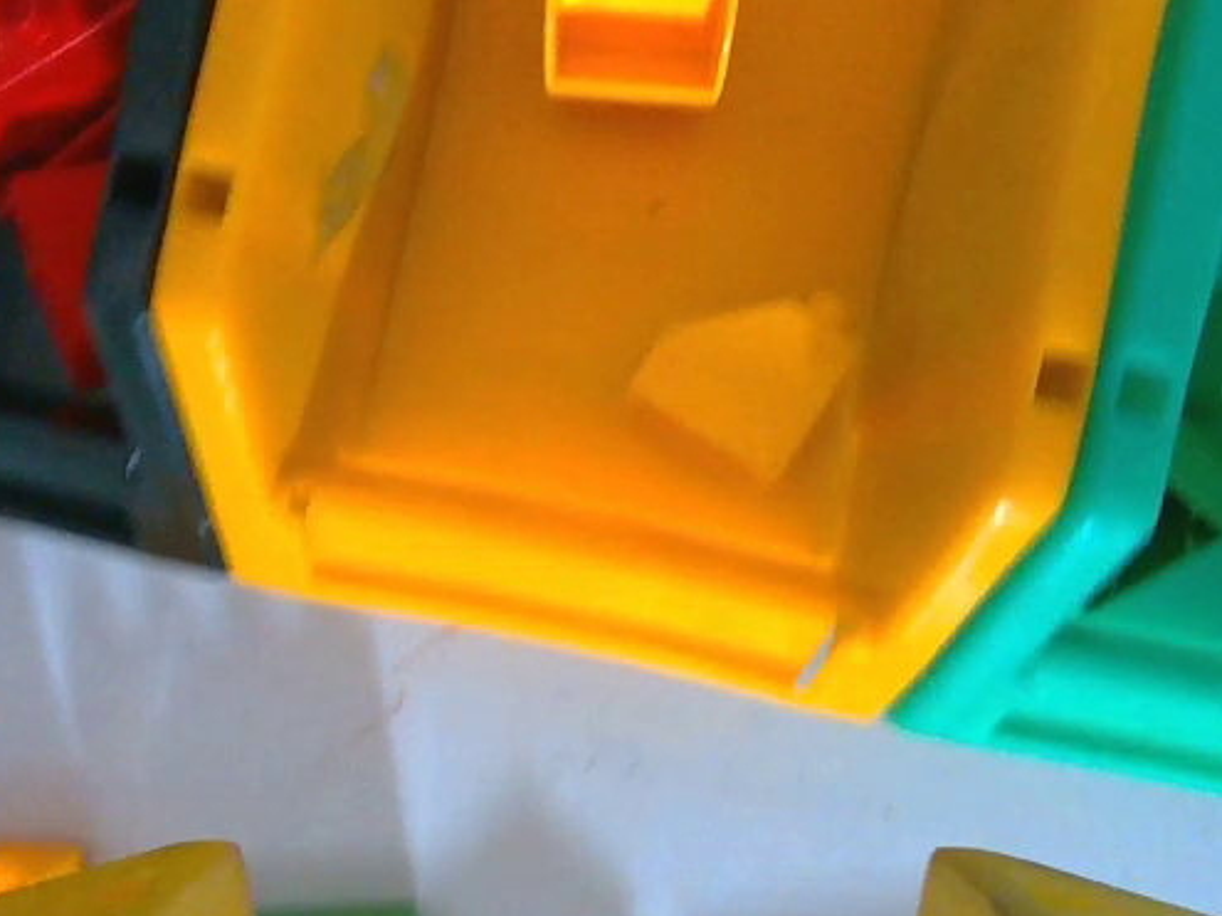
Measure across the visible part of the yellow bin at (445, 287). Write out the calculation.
Actual span: about 12.1 cm
Edges: (182, 172), (1098, 350)
Span in the image = sqrt((1098 - 182)^2 + (350 - 172)^2) = 933 px
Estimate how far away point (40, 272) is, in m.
0.172
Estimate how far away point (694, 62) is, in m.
0.174
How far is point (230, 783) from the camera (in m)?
0.211
